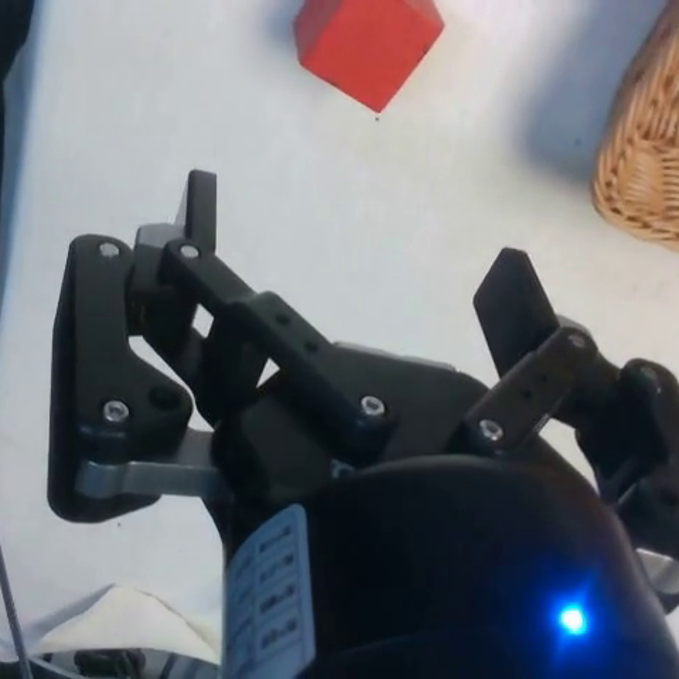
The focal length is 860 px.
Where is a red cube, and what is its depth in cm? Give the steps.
Location: (365, 43)
Edge pixels: (297, 56), (423, 56)
Size in the image = 423 - 297 = 126 px
Actual size ~ 5.8 cm
Depth = focal length * actual size / size in the image = 860 * 5.8 / 126 = 39.6 cm
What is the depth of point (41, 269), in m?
0.542
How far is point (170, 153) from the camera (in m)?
0.489
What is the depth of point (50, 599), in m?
0.793
